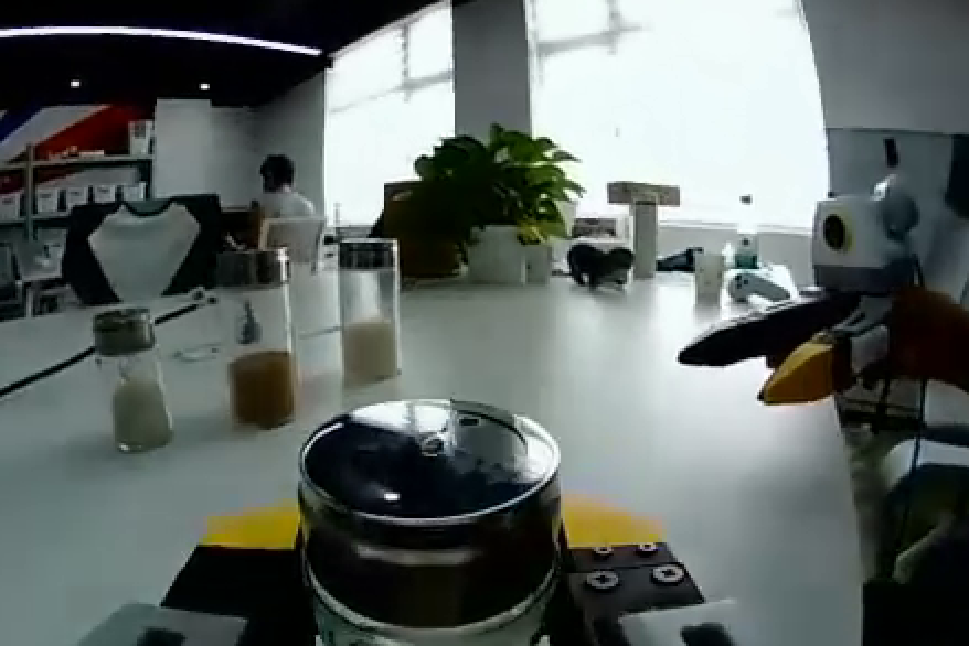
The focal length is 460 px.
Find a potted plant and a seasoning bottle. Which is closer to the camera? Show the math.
Potted plant: pixel (486, 199), depth ~ 98.6 cm
Seasoning bottle: pixel (367, 276), depth ~ 38.6 cm
Compare the depths: 38.6 < 98.6
Closer to the camera: seasoning bottle
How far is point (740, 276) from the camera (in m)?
0.74
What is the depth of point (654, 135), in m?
2.20
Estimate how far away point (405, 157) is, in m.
3.55
